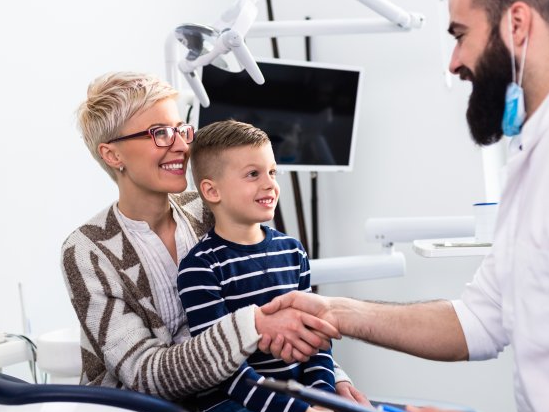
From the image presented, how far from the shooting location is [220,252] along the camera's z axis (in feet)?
4.53

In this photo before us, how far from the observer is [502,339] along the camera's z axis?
4.07 ft

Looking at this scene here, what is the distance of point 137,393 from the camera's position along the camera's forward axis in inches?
40.5

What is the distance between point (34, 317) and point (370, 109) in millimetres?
1643

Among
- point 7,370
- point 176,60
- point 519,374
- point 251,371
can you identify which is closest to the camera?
point 519,374

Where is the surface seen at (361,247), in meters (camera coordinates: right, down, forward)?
(0.40, 0.19, 3.17)

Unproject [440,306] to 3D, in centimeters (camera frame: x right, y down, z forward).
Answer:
(31, 19, 129)

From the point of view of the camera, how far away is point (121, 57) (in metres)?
2.64

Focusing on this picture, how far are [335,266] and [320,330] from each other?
92 centimetres

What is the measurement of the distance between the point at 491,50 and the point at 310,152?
1800 mm

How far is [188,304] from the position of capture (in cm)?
130

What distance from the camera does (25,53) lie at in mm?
2313

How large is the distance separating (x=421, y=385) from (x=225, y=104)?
1.45m

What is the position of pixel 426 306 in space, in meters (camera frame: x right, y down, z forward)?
(0.29, 0.19, 1.31)

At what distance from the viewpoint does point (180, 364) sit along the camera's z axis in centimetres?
117

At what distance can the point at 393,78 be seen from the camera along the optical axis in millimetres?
3008

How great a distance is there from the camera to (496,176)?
2.91 metres

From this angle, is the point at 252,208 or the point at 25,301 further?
the point at 25,301

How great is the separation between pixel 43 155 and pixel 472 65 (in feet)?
5.35

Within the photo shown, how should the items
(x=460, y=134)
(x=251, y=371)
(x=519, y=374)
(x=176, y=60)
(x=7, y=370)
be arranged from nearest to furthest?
(x=519, y=374)
(x=251, y=371)
(x=176, y=60)
(x=7, y=370)
(x=460, y=134)

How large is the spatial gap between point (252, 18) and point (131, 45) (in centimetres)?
122

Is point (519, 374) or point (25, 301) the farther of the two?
point (25, 301)

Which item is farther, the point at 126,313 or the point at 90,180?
the point at 90,180
